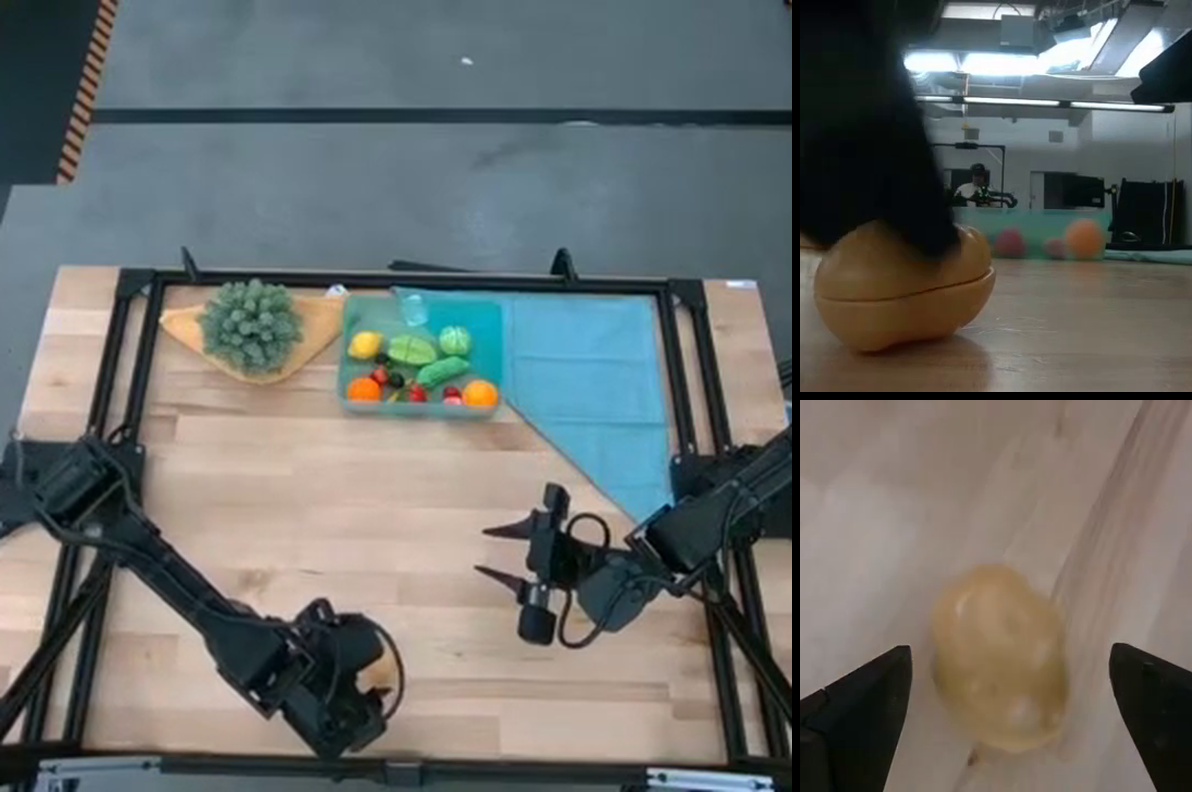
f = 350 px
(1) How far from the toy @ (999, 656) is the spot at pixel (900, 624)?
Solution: about 0.045m
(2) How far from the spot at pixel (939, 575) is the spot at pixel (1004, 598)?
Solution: about 0.041m
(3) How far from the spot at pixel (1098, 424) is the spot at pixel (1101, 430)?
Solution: about 0.004m
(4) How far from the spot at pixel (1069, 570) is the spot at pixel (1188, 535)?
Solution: about 0.070m
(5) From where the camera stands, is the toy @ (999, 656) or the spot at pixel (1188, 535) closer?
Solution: the toy @ (999, 656)
